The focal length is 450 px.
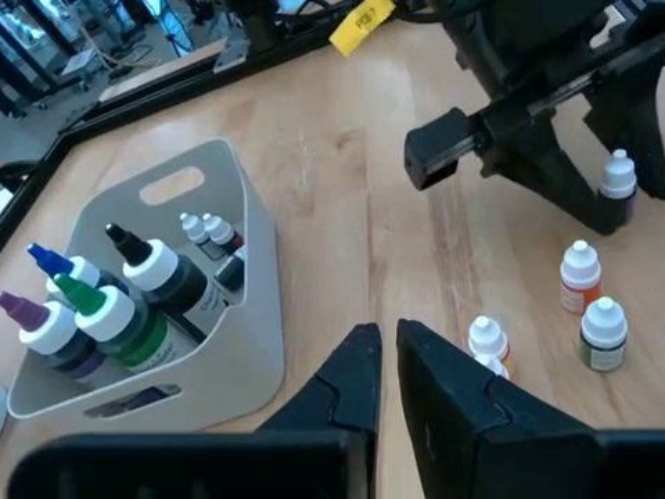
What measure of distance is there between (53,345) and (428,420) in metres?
0.244

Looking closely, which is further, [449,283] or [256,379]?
[449,283]

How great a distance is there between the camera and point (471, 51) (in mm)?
247

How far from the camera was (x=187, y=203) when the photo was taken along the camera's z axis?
383mm

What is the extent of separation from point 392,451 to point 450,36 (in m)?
0.232

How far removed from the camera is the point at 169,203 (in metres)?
0.382

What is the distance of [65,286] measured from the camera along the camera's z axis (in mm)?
227

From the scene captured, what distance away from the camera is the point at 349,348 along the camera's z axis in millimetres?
87

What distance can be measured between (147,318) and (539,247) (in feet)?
0.773

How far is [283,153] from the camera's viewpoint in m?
0.461

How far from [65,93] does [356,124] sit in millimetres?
4558

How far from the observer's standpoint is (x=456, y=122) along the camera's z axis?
0.776 feet

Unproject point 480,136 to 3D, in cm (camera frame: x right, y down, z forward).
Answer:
(7.8, -5.9, 23.5)

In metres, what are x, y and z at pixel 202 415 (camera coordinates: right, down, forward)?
(-0.077, 0.098, 0.265)

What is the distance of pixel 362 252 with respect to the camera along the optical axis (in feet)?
1.082

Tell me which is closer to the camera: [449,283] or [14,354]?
[449,283]

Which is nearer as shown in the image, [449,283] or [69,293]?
[69,293]

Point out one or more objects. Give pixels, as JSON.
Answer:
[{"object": "tray", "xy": [234, 300]}]
